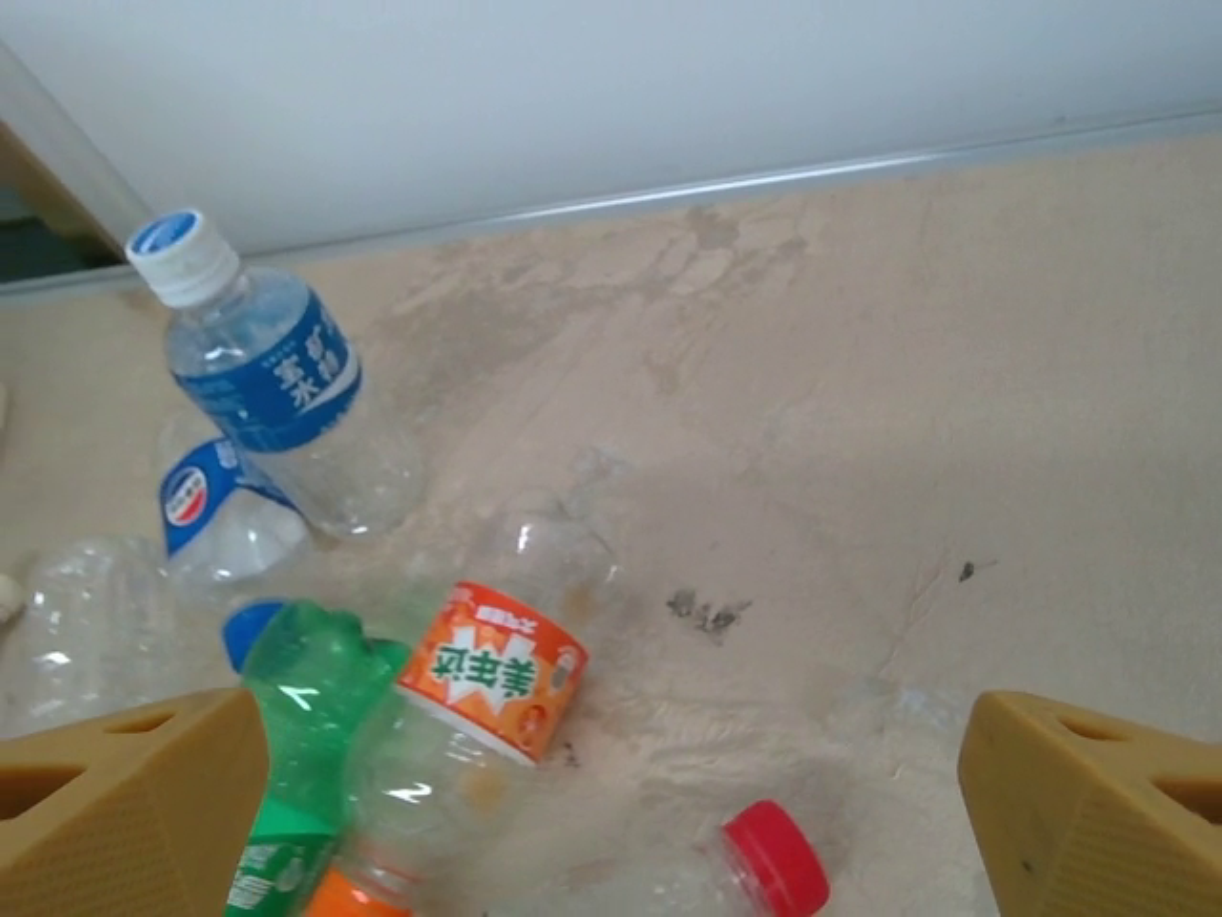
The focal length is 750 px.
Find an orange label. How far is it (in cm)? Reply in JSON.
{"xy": [493, 663], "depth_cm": 24.6}
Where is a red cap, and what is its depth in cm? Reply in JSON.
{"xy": [783, 860], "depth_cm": 20.8}
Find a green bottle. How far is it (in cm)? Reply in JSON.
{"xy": [308, 660], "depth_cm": 27.3}
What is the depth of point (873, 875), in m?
0.230
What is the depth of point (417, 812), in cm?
23.7
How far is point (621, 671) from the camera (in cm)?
29.3
